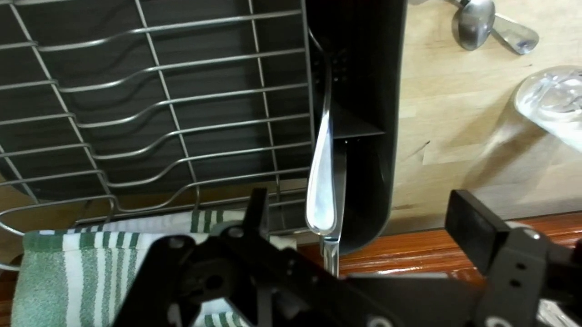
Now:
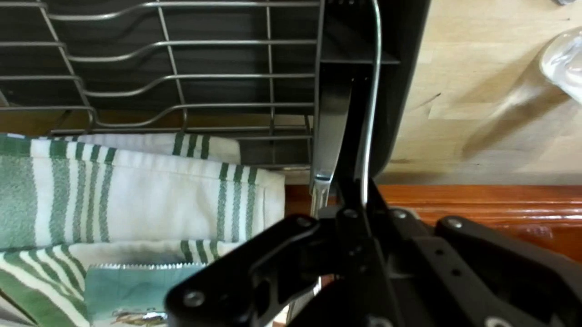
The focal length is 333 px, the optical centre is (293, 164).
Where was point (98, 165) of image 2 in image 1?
[124, 251]
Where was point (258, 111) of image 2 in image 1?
[265, 179]
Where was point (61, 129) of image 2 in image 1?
[85, 218]
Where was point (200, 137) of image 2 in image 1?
[214, 212]
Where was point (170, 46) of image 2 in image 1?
[181, 134]
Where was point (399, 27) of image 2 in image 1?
[379, 103]
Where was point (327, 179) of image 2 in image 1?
[335, 239]
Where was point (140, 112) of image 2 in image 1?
[156, 194]
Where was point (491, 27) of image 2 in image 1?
[463, 80]
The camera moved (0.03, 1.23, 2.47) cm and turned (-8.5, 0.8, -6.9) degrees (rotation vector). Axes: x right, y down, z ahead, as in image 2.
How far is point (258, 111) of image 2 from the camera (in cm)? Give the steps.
In image 1: (265, 179)
Lens distortion: small
Without the rotation = (265, 179) rotated by (8.5, -0.8, 6.9) degrees = (262, 126)
Disparity in y = 126 − 111 = 15 px
Pixels from centre = 126 − 164 = -38 px
Depth = (focal length × move down − pixels from centre × move ahead) / disparity = (333 × 1.23 − (-38) × 2.47) / 15 = (409.59 − (-93.86)) / 15 = 503.45 / 15 = 33.6 cm
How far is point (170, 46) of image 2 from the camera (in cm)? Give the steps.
In image 1: (181, 134)
Lens distortion: small
Without the rotation = (181, 134) rotated by (8.5, -0.8, 6.9) degrees = (180, 69)
Disparity in y = 69 − 46 = 23 px
Pixels from centre = 69 − 164 = -95 px
Depth = (focal length × move down − pixels from centre × move ahead) / disparity = (333 × 1.23 − (-95) × 2.47) / 23 = (409.59 − (-234.65)) / 23 = 644.24 / 23 = 28.0 cm
